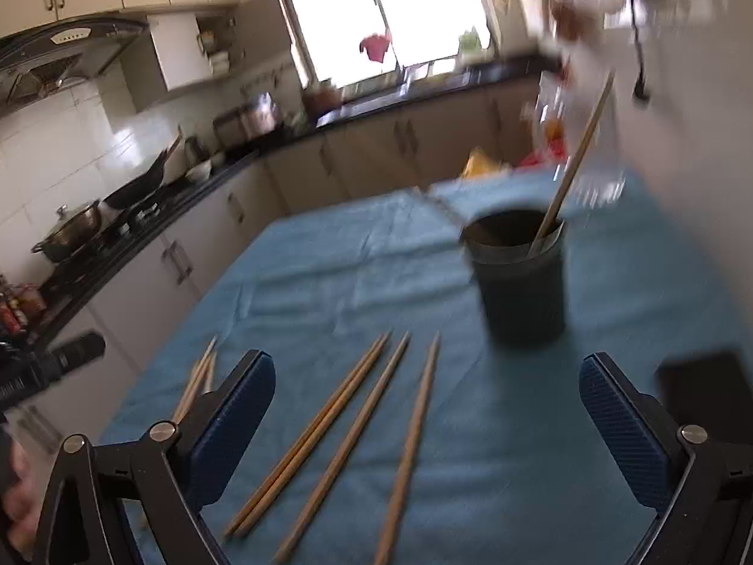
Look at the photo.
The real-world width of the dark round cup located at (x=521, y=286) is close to 6.6 cm.
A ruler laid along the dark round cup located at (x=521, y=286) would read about 11.4 cm.
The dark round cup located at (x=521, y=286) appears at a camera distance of 25.6 cm.
